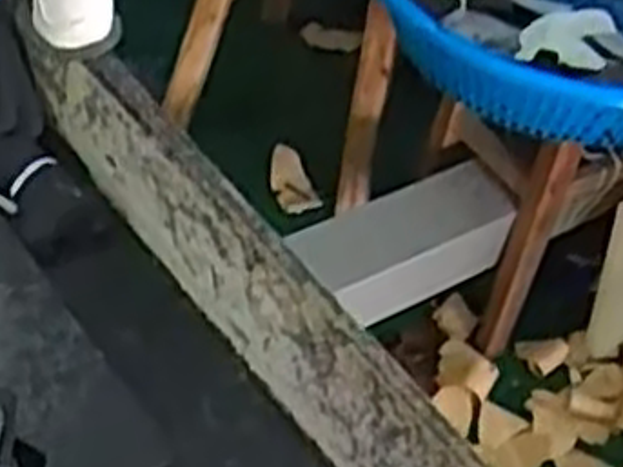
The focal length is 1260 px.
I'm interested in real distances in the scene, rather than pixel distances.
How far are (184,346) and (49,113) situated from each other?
8.03 inches

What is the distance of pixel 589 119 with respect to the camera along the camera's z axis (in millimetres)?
1395

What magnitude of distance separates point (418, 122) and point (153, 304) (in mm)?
1050

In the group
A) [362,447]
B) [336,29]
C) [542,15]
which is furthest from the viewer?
[336,29]

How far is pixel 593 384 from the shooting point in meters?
1.780

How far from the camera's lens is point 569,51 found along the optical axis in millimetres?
1515

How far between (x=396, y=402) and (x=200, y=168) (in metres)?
0.190

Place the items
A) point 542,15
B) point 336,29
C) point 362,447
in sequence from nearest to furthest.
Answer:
point 362,447 < point 542,15 < point 336,29

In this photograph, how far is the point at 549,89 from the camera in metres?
1.381

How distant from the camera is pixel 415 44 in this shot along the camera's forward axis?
153.3 cm

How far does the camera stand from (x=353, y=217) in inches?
64.44

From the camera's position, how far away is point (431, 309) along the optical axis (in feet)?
5.962

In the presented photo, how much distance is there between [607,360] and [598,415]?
109 mm

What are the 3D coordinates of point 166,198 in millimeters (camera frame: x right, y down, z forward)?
(-90, -21, 776)

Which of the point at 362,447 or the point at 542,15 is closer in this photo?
the point at 362,447

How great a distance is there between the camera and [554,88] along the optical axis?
1.373 meters

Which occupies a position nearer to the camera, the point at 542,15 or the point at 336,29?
the point at 542,15

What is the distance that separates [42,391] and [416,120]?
114.8cm

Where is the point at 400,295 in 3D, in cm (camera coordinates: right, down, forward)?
(11.1, 7.7, 160.0)

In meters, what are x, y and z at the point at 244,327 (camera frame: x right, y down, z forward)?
(-0.040, 0.056, 0.750)

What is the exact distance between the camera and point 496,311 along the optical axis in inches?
68.46

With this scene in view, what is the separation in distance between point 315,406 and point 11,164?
0.276 meters

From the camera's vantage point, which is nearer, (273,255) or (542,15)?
(273,255)
